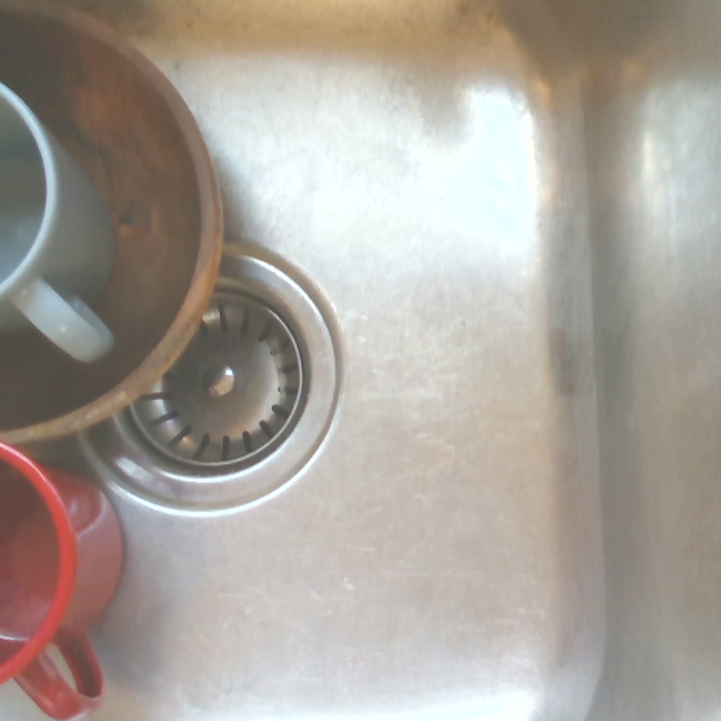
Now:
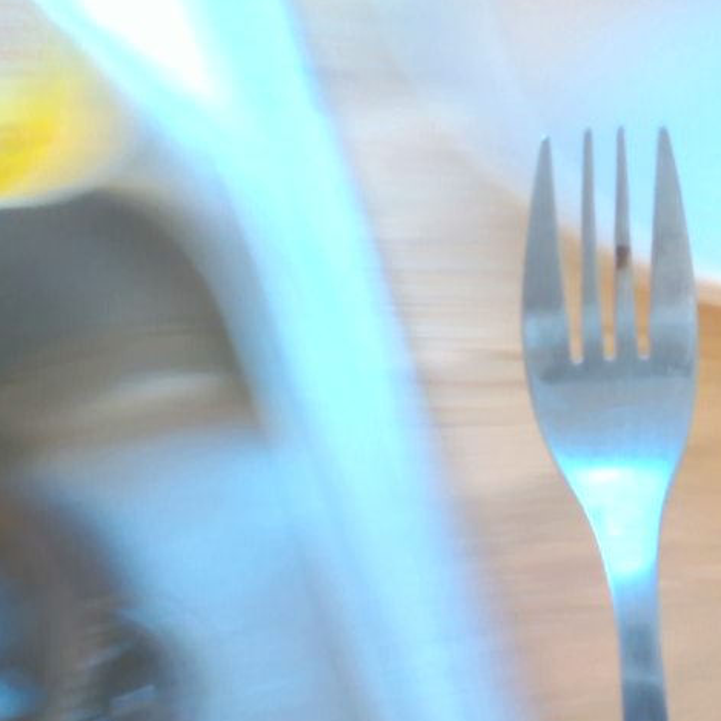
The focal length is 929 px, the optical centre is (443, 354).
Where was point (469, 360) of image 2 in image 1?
out of view
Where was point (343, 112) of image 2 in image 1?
out of view
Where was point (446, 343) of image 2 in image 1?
out of view
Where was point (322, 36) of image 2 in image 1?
out of view
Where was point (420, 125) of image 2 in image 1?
out of view
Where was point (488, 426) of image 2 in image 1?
out of view
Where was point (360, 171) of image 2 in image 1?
out of view
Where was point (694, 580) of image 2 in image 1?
out of view
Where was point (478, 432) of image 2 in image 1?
out of view
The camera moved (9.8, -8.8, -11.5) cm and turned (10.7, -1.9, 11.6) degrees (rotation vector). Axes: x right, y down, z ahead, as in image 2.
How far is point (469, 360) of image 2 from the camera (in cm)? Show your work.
Match in image 1: out of view, so can't triangulate
Estimated depth ≈ 33.2 cm
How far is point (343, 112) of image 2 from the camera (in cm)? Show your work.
Match in image 1: out of view, so can't triangulate
Estimated depth ≈ 31.9 cm
